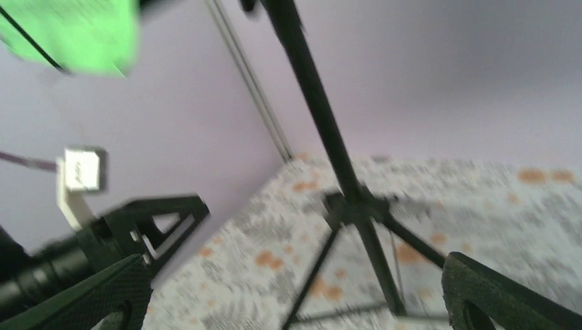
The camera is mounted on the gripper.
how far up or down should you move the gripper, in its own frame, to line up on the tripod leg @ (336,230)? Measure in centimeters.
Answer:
Down by 11.5 centimeters.
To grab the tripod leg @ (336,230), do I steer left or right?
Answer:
Right.
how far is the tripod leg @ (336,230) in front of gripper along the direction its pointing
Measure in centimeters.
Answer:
17.3 centimeters.
